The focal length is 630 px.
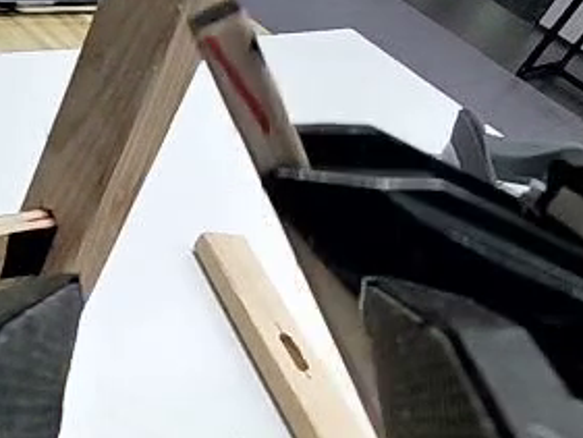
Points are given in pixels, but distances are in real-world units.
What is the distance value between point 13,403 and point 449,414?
5.0cm

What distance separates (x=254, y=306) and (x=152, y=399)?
0.10 meters

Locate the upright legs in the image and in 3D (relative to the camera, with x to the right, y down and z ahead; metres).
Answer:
(121,73), at (-0.050, -0.043, 0.185)

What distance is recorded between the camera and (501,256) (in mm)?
161

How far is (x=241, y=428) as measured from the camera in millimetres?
356

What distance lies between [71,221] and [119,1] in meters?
0.07

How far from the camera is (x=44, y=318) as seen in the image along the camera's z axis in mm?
81

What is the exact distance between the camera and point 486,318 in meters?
0.08

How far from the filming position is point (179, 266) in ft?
1.45

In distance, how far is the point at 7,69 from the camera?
1.761 feet

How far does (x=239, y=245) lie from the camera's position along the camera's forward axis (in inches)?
17.92

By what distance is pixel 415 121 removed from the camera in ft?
2.93

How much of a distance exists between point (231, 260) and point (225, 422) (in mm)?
124

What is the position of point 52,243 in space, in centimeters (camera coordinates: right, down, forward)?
(-8.3, 0.8, 20.9)

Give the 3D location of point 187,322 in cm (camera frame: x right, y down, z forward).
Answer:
(-6.8, 6.8, 40.1)
